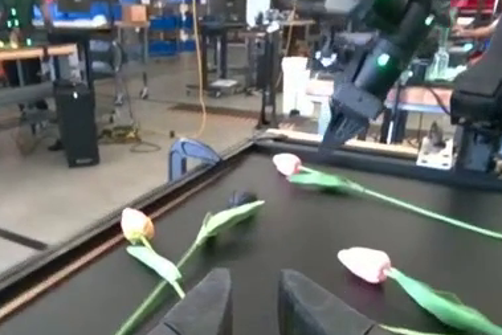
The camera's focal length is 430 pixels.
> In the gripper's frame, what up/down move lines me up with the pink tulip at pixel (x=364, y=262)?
12.2 centimeters down.
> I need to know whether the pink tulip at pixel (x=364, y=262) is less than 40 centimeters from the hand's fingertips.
Yes.
